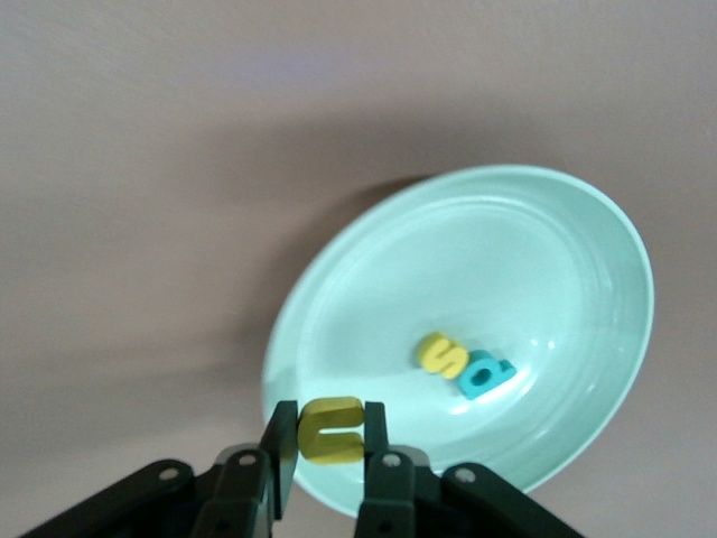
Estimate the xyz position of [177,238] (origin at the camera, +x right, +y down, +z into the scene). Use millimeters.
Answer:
(-76, -14, 180)

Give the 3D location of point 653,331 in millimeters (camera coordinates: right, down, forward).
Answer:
(178, 37, 261)

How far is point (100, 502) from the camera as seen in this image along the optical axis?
0.10 meters

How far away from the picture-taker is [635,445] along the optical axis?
300 millimetres

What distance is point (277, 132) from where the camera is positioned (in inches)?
6.82

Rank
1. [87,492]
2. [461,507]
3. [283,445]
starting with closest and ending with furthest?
[461,507], [283,445], [87,492]

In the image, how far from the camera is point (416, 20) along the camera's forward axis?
169 mm

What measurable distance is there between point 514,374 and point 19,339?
237 mm

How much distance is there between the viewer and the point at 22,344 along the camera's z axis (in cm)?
18.2

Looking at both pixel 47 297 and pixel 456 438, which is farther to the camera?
pixel 456 438

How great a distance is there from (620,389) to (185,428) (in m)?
0.23

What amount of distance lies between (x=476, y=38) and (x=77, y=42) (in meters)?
0.15

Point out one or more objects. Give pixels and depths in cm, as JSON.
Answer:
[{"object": "green plate", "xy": [560, 234], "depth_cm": 21.0}]

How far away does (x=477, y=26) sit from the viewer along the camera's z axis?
17.5 centimetres

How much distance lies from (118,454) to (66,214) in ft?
0.40

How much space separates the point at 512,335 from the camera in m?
0.23

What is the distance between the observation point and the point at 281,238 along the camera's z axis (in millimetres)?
189

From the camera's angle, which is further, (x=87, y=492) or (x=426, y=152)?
(x=87, y=492)
